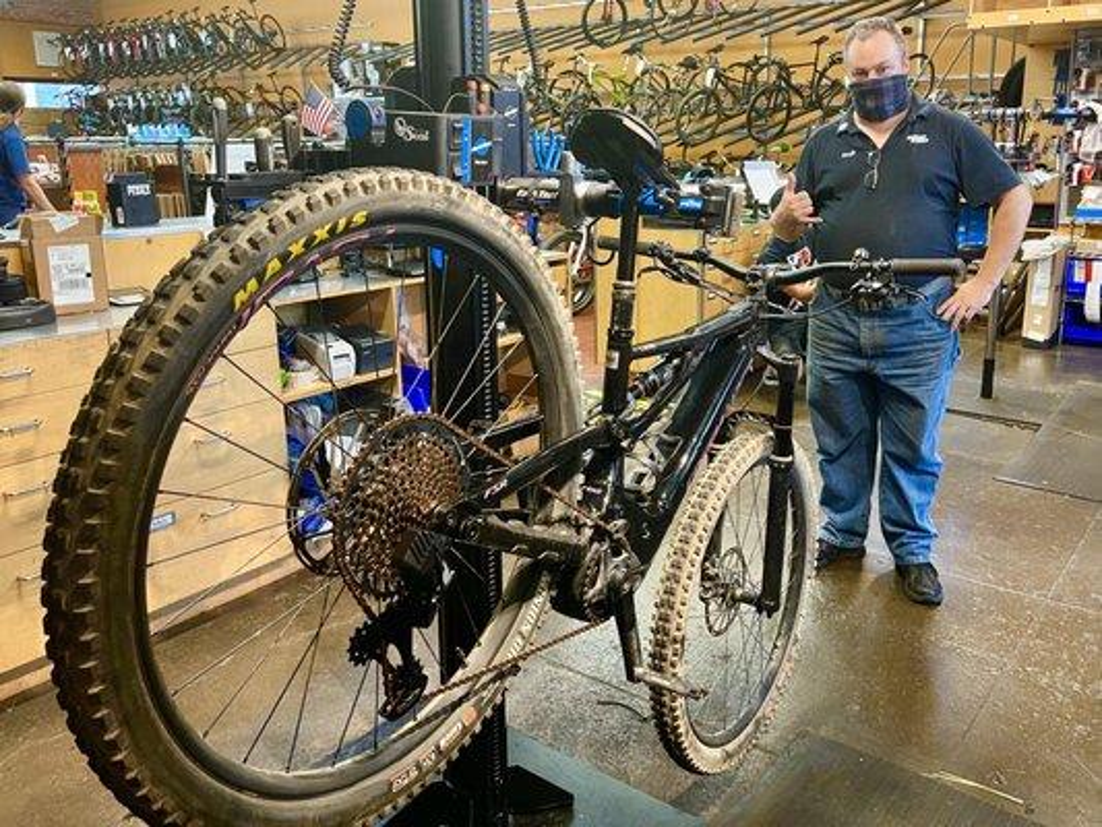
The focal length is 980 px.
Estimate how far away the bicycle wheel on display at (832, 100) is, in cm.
762.1
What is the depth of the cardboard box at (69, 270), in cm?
277.9
